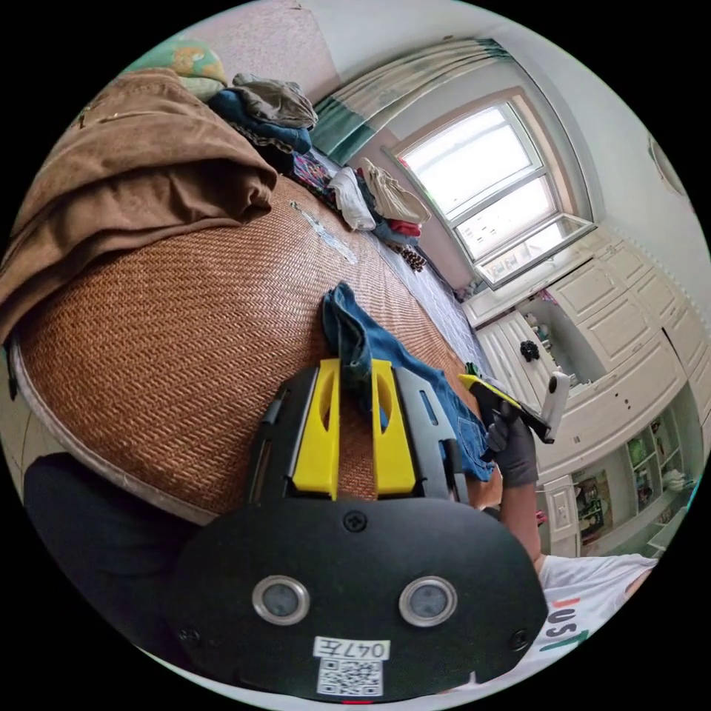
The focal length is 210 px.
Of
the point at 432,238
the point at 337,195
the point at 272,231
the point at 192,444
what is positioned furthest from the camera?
the point at 432,238

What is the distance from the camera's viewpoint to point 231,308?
0.237 m

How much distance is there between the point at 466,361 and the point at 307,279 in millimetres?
1950

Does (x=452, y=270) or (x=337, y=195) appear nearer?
(x=337, y=195)

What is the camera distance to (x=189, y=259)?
0.212m

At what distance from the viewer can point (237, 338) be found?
23.1 cm

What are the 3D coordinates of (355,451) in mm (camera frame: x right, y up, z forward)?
(-4, -146, 316)

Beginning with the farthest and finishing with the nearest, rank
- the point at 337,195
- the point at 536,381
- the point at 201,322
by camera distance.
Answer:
the point at 536,381, the point at 337,195, the point at 201,322

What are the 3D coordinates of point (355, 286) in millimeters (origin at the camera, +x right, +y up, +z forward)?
(-8, 229, 625)

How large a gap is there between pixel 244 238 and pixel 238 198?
85 millimetres

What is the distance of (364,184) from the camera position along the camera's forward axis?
115.9 cm

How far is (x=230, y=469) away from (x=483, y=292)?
4616 millimetres

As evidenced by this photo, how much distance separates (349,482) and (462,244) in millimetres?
4821

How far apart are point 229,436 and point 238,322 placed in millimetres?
140

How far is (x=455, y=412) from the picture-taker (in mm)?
770

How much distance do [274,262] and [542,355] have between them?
3.537 m

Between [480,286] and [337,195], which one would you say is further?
[480,286]

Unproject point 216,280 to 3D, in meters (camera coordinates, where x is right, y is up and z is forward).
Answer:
(-0.193, 0.109, 0.235)

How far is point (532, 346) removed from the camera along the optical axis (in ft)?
8.061

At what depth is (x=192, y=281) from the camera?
207 mm

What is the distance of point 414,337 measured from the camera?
882mm

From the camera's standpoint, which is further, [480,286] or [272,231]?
[480,286]

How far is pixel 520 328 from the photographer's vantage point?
2.818 meters
